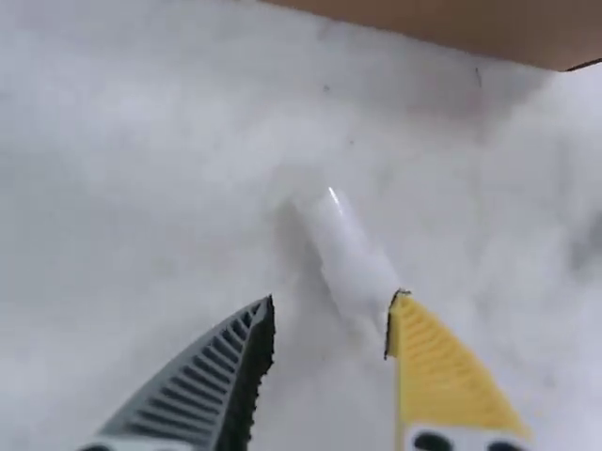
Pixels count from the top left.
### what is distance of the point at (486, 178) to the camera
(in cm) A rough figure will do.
~19 cm.

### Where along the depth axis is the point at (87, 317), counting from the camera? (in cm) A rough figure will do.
~16 cm.

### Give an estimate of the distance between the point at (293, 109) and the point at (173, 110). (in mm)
~47 mm.

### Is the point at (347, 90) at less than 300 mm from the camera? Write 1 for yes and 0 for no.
1

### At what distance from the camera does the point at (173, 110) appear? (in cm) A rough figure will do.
~16 cm.

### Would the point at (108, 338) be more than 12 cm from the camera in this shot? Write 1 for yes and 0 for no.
1

